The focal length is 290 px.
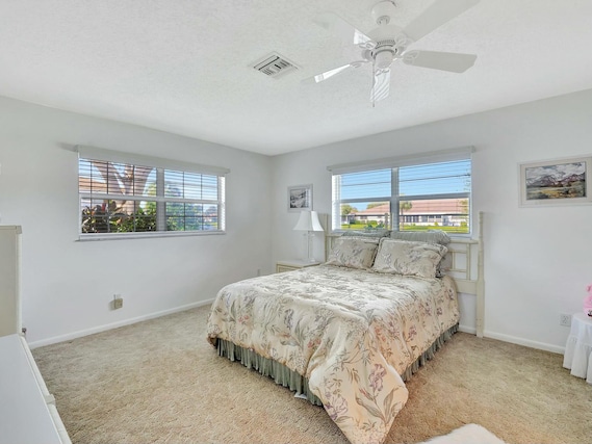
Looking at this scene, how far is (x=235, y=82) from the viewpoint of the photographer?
2.36 meters

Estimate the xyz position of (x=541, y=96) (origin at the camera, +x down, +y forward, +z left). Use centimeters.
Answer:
(-116, 263, -227)

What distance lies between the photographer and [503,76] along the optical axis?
2243 millimetres

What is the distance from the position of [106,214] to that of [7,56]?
169 centimetres

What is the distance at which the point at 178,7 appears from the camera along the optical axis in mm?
1532

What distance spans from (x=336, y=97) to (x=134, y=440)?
9.45ft

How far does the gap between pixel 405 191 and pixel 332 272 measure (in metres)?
1.43

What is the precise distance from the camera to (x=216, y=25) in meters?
1.67

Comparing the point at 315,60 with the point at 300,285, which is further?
the point at 300,285

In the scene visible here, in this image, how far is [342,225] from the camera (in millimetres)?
4221

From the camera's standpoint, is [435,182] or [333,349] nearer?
[333,349]

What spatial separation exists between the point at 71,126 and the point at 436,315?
4022mm

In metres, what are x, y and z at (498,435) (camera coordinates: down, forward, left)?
(1.21, 1.62, -1.16)

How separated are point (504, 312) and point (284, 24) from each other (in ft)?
10.6

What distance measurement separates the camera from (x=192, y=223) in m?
4.08

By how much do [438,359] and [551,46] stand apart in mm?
2459

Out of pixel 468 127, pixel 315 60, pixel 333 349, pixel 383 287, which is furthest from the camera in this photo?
pixel 468 127

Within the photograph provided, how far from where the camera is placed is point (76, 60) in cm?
204

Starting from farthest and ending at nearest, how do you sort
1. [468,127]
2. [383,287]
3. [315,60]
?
[468,127], [383,287], [315,60]

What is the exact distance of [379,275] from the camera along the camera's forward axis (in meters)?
3.00

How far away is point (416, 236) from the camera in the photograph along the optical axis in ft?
10.7

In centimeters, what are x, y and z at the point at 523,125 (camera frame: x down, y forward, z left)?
(-95, 278, -223)

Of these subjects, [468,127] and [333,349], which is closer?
[333,349]
